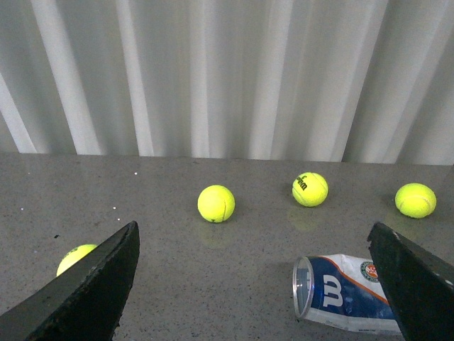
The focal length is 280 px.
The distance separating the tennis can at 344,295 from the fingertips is 11.4 inches.
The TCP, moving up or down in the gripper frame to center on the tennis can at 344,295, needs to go 8.6 inches down.
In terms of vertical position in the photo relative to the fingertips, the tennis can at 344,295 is further down.
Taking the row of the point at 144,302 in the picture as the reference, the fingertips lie above it.
